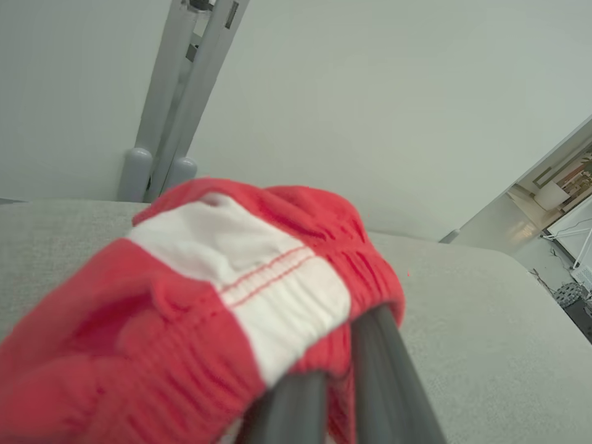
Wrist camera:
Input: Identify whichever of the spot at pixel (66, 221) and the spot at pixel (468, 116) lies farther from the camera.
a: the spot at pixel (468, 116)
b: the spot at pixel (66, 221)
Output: a
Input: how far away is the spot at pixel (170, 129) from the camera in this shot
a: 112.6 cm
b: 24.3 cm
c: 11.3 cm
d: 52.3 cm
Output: d
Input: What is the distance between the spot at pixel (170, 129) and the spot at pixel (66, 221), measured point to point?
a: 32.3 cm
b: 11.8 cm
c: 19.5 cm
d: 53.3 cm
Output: a
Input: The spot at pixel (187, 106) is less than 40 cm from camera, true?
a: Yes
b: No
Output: b
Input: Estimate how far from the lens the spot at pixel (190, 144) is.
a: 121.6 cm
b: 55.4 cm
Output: b
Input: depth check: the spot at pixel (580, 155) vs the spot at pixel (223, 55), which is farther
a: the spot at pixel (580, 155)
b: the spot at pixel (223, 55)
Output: a
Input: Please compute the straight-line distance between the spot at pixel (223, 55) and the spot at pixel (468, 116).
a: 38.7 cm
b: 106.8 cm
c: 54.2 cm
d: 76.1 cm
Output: c
